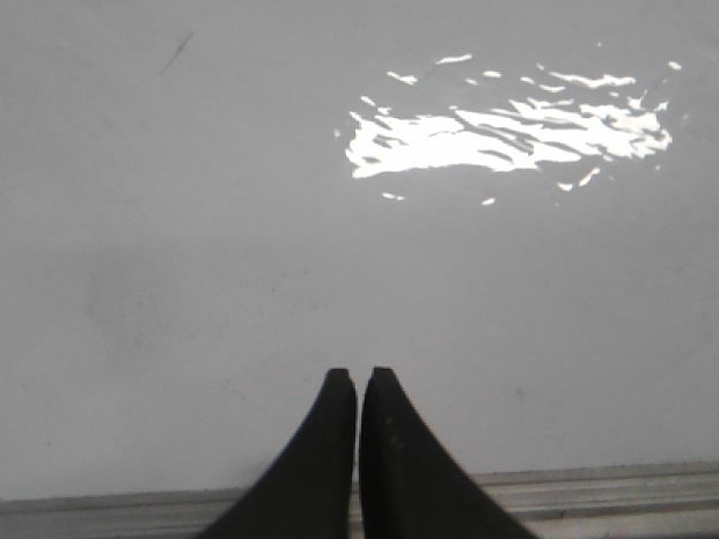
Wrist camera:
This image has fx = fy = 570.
Question: What's the camera depth reading for point (x=151, y=363)? No need to be exact. Say it as you would aloud.
Answer: seventeen centimetres

Question: How much distance separates the camera from point (x=494, y=21)? No need to be exact. Say it as you would aloud.
Answer: nineteen centimetres

Question: How far off is point (x=359, y=189) from whoever took this picture? No need to be exact. Say it as you would aloud.
Answer: eighteen centimetres

Question: How far does the camera sit from point (x=679, y=201)? No need to be exact. Say it as you would aloud.
Answer: eighteen centimetres

Question: How far away does point (x=629, y=72) sit from the point where this was shot? No need to be exact. Say it as you would aloud.
Answer: nineteen centimetres

